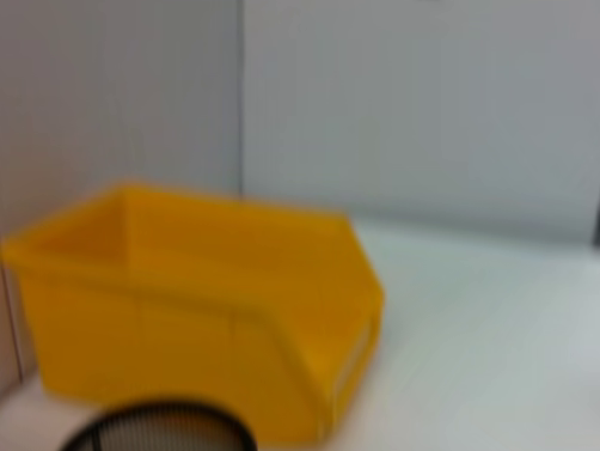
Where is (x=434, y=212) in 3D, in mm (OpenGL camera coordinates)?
(153, 15, -828)

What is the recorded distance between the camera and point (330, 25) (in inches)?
30.89

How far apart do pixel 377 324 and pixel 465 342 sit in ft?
0.350

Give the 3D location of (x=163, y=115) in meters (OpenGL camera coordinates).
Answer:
(-0.125, 0.101, -0.674)

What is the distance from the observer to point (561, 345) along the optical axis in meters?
0.583

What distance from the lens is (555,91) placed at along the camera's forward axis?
0.743m

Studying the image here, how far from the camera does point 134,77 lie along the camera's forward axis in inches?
24.29

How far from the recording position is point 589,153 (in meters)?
0.755

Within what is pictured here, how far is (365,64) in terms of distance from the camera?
78.8cm

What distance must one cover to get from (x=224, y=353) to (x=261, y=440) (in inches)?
2.63

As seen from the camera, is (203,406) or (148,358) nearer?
(203,406)

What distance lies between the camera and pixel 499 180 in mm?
793

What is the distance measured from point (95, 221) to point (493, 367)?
1.037 feet

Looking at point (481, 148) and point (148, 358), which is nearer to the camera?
point (148, 358)

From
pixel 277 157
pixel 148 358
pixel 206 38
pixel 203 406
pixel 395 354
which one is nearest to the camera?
pixel 203 406

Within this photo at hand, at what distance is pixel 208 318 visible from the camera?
418 millimetres

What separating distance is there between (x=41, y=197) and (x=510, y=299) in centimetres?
40.6

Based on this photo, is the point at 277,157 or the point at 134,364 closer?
the point at 134,364

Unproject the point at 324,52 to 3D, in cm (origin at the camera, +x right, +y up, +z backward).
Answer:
(2.7, 18.7, -79.7)

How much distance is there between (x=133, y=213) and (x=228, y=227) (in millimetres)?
80

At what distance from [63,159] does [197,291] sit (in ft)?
0.639

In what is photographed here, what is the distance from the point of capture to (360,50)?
785 mm

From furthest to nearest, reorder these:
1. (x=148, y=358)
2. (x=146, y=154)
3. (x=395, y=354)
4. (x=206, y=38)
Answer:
(x=206, y=38) → (x=146, y=154) → (x=395, y=354) → (x=148, y=358)
